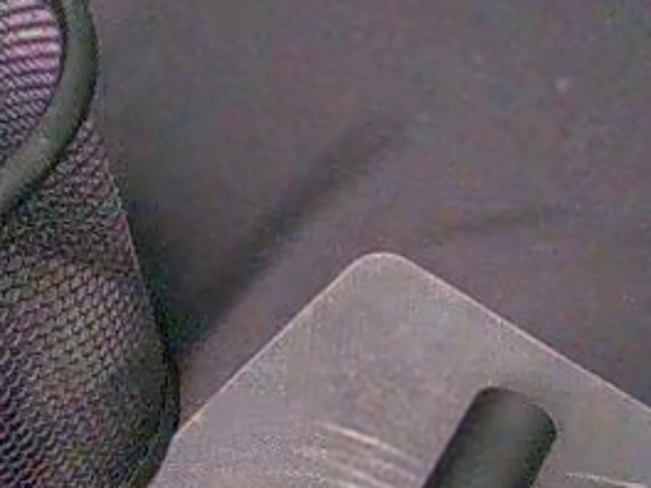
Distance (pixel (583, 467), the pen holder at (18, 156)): 13.8 centimeters
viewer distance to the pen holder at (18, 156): 13.0 centimeters
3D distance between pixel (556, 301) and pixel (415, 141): 6.3 centimeters
